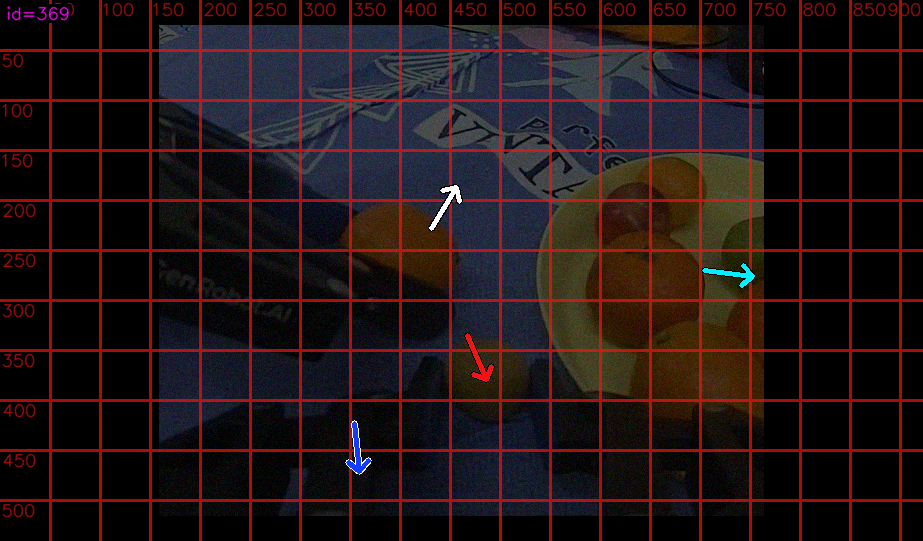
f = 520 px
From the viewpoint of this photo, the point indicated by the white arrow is 0.259 m away.
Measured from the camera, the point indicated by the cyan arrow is 0.186 m away.
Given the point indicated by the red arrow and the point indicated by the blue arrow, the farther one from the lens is the point indicated by the red arrow.
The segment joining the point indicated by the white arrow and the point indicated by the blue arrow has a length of 0.201 m.
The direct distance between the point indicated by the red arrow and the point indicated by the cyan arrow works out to 0.123 m.
